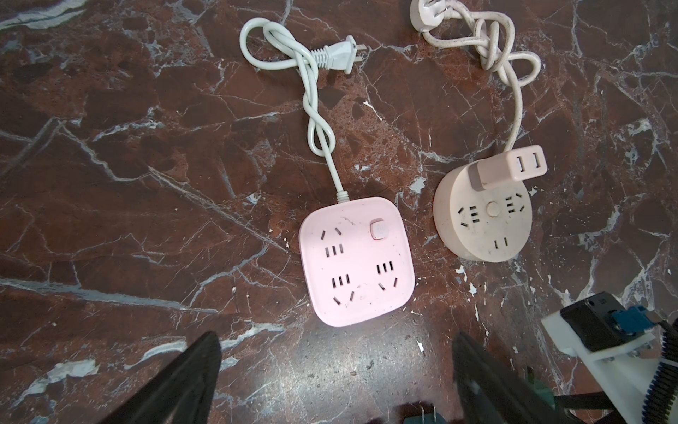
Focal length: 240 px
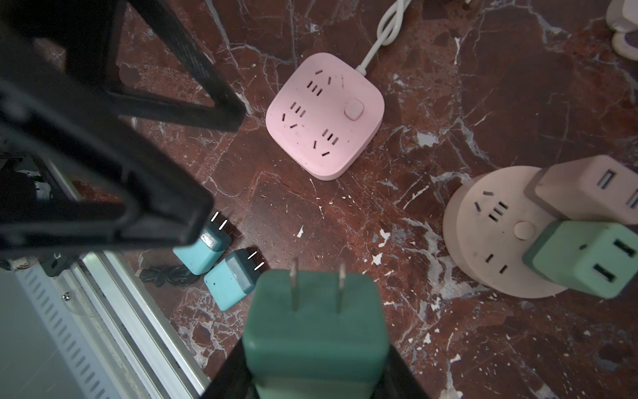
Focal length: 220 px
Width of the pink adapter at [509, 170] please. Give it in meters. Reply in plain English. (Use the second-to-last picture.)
Looks like 0.025 m.
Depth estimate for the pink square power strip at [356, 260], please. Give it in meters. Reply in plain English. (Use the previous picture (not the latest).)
Estimated at 0.211 m.
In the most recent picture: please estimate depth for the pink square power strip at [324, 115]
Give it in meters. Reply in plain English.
0.217 m or so.
